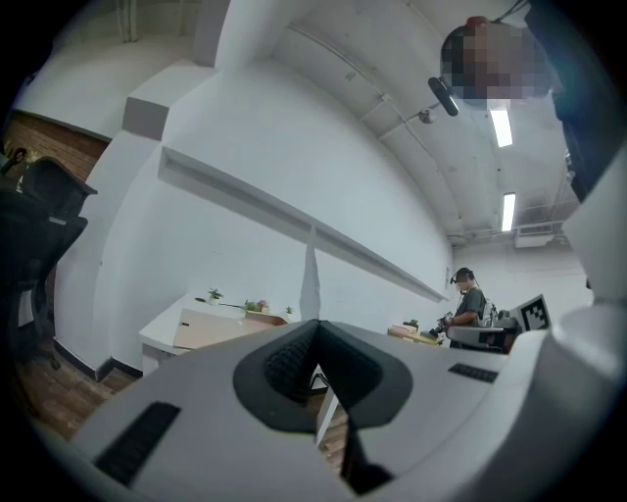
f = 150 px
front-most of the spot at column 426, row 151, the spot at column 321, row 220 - The spot at column 321, row 220
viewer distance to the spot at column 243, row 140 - 784 millimetres
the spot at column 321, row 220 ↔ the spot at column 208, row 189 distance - 809 millimetres
